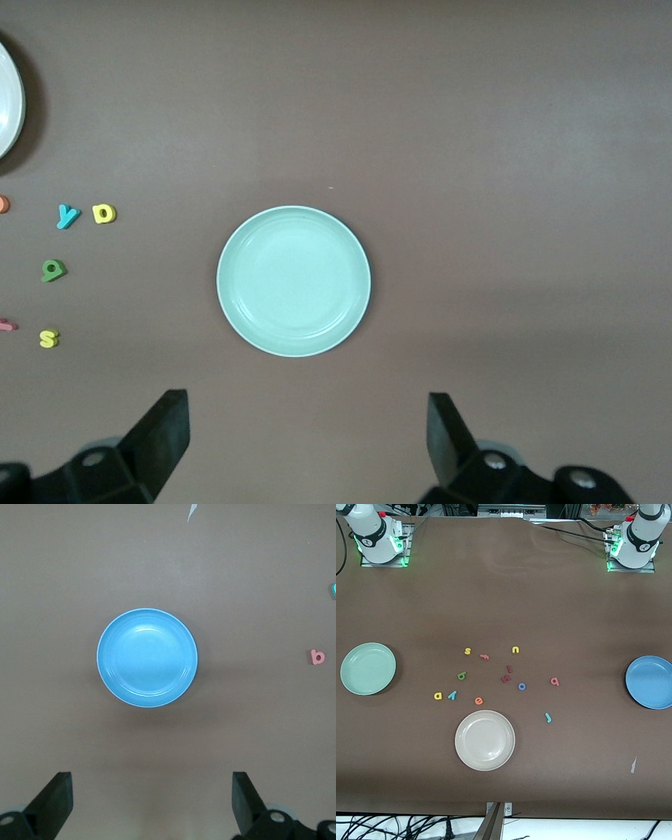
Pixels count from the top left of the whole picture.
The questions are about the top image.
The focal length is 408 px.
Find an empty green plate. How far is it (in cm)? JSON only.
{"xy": [295, 280], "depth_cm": 54.2}
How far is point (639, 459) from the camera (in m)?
0.565
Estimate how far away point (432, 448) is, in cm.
14.0
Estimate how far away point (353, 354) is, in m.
0.558
